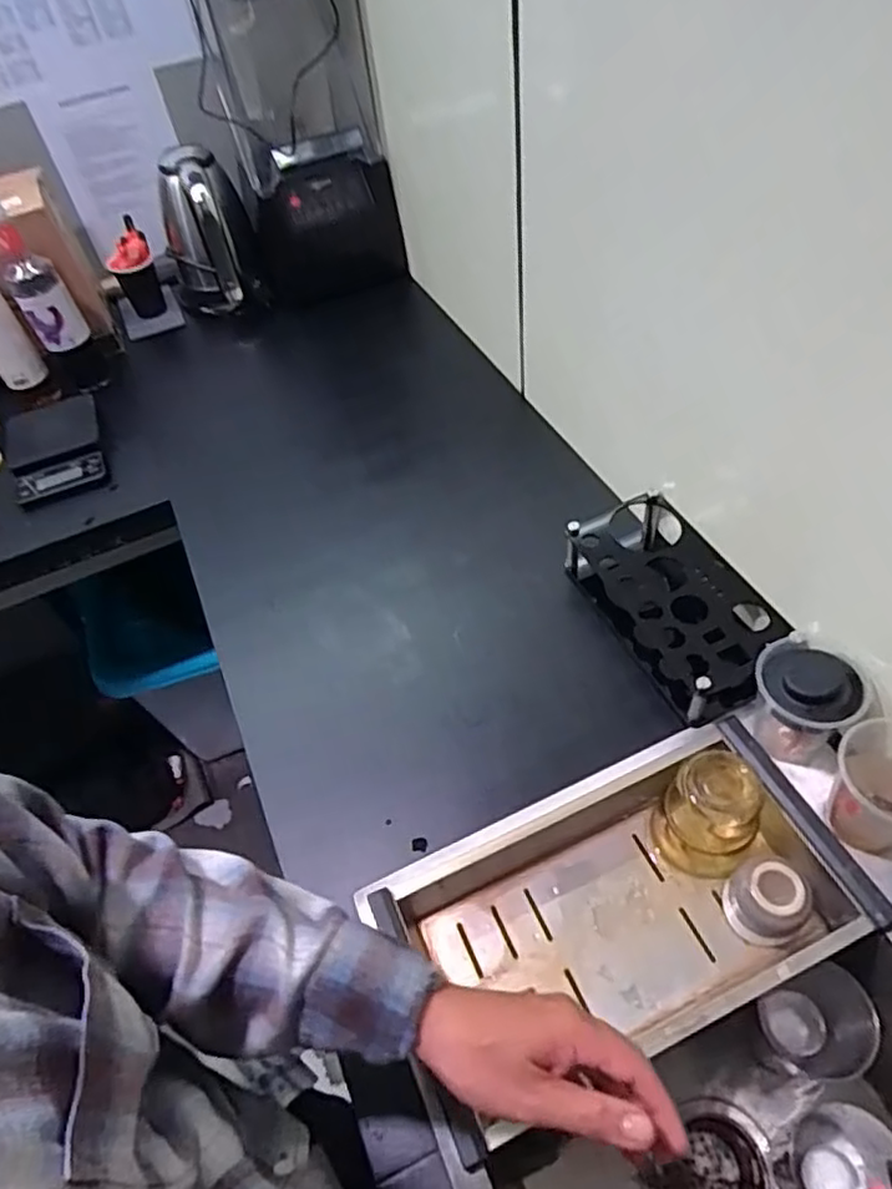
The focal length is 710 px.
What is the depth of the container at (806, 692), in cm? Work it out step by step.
Edge pixels: (803, 639), (803, 764)
Physical size ≈ 11.3 cm
Size in pixels = 764 - 639 = 125 px
Depth = focal length * physical size / size in pixels = 710 * 11.3 / 125 = 64.2 cm
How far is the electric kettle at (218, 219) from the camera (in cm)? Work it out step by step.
Edge pixels: (188, 144), (227, 315)
Physical size ≈ 29.6 cm
Size in pixels = sqrt((227 - 188)^2 + (315 - 144)^2) = 175 px
Depth = focal length * physical size / size in pixels = 710 * 29.6 / 175 = 120.1 cm
